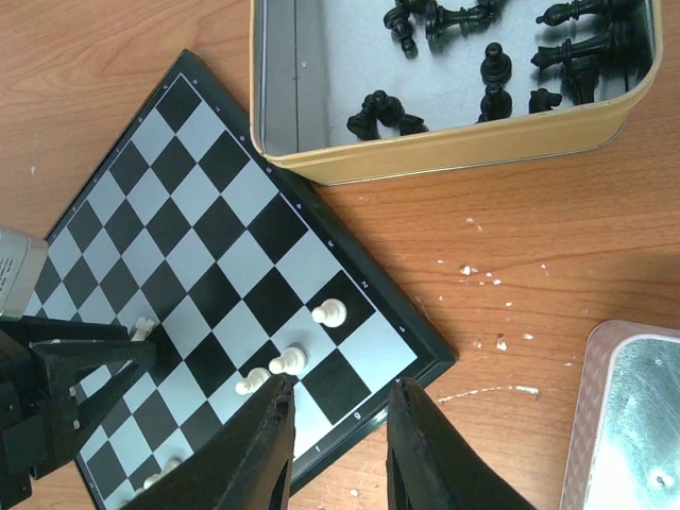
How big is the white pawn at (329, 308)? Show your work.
Real span ≈ 1.5 cm
Endpoints: (329, 299), (329, 326)
Apparent span = 326 - 299 = 27 px
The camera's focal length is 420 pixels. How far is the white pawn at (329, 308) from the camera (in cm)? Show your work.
Distance from the camera = focal length · real span / apparent span = 420 · 1.5 / 27 = 23.3 cm
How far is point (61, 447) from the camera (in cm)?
21.6
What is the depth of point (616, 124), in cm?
18.1
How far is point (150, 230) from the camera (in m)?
0.299
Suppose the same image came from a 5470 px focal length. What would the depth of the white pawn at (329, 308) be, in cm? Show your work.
Distance from the camera = focal length · real span / apparent span = 5470 · 1.5 / 27 = 303.9 cm
